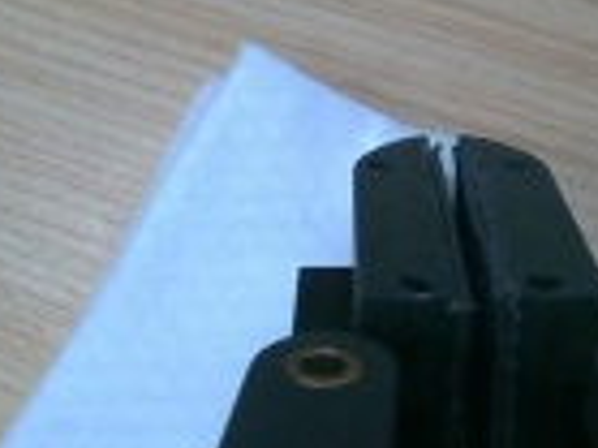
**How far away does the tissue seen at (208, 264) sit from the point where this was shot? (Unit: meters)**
Looks like 0.115 m.

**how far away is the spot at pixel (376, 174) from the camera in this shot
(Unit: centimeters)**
About 9.8 cm.

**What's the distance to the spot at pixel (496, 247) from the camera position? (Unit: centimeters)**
The camera is 8.1 cm from the spot at pixel (496, 247).

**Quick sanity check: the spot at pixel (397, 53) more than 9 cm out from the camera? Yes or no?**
Yes.

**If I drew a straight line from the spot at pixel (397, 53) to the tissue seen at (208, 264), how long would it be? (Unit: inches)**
About 1.8 in apart.

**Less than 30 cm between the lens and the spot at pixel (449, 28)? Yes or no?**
Yes.

